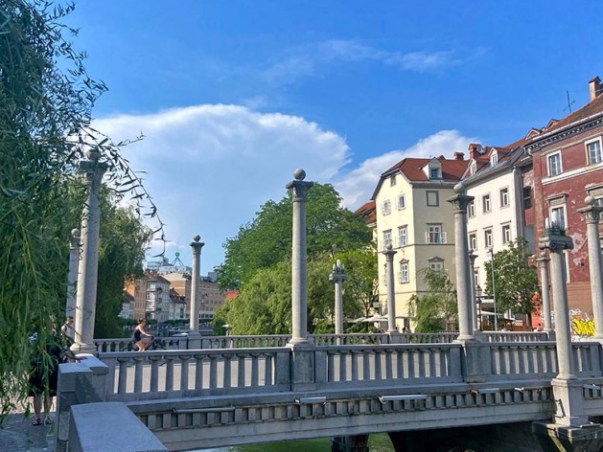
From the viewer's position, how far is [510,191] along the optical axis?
38577 millimetres

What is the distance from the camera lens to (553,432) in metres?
9.46

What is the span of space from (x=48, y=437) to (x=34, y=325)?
6.62 metres

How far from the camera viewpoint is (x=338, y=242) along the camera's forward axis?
146 ft

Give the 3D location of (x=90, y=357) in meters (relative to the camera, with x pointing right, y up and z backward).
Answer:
(-2.90, -1.81, -7.16)

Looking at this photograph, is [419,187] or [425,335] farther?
[419,187]

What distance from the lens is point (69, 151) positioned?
138 inches

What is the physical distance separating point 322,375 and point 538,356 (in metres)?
4.69

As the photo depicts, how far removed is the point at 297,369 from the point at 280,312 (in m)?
24.9

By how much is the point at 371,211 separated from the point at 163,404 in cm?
5619

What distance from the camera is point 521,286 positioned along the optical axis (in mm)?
33010

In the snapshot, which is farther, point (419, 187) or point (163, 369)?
point (419, 187)

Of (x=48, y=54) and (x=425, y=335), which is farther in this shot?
(x=425, y=335)

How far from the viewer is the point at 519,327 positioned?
114 ft

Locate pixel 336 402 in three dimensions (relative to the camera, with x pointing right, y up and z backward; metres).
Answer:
(0.59, -2.91, -8.48)

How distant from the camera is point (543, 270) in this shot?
18624 millimetres

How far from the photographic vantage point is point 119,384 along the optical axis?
24.2 ft

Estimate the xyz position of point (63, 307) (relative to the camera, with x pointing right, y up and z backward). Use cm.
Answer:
(-165, -57, -362)

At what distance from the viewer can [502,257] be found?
35021 mm

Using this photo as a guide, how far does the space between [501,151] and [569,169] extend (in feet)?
39.4

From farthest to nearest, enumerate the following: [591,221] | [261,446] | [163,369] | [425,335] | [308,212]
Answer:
[308,212] → [261,446] → [425,335] → [163,369] → [591,221]

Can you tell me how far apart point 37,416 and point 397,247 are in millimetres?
39000

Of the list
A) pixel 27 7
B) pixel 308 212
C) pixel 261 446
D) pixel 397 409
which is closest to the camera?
pixel 27 7
